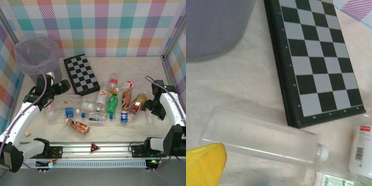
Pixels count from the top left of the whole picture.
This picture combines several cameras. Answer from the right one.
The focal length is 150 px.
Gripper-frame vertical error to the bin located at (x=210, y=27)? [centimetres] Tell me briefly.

Just 6.5 cm up.

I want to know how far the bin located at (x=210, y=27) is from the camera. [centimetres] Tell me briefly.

Roughly 17.6 cm from the viewpoint.

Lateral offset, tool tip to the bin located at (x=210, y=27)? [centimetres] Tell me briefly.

From here, 10.6 cm to the left.

